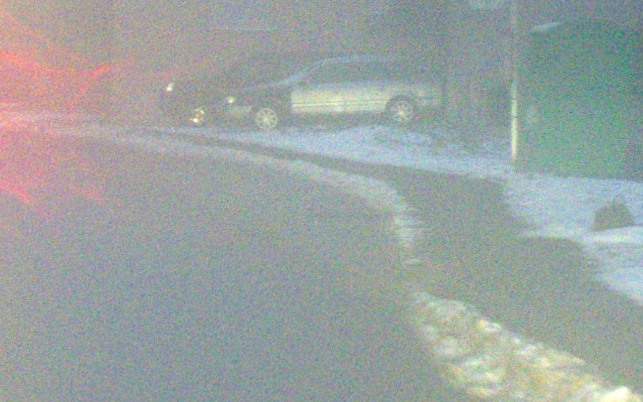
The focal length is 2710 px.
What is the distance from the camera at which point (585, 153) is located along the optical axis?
34830mm

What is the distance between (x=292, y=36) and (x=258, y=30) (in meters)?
0.76

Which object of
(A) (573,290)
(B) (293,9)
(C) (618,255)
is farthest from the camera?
(B) (293,9)

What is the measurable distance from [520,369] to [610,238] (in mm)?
9481

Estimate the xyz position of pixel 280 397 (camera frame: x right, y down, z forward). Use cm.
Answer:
(-20, 93, 1298)

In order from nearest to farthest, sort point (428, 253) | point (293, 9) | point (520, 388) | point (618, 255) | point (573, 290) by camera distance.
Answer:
1. point (520, 388)
2. point (573, 290)
3. point (618, 255)
4. point (428, 253)
5. point (293, 9)

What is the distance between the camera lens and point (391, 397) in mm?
13117

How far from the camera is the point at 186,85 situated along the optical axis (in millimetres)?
56761

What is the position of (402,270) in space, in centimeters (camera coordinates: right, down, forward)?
(62, 52, 2068)

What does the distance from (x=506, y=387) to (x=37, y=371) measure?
2484 mm

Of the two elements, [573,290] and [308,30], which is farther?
[308,30]

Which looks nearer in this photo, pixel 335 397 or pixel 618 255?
pixel 335 397

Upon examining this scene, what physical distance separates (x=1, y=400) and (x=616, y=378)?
288cm

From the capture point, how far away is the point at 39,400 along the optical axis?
12.8 m

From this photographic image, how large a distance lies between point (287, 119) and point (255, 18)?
5.98 meters

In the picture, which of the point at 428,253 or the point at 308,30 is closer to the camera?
the point at 428,253

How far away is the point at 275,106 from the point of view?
5374 cm

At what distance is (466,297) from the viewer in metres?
17.4

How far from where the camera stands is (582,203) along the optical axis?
28586 mm

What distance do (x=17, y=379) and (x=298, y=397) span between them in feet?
4.89

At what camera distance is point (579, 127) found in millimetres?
34727

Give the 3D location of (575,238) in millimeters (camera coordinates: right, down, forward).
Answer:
(2201, 323, 23616)

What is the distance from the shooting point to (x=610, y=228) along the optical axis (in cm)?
2364
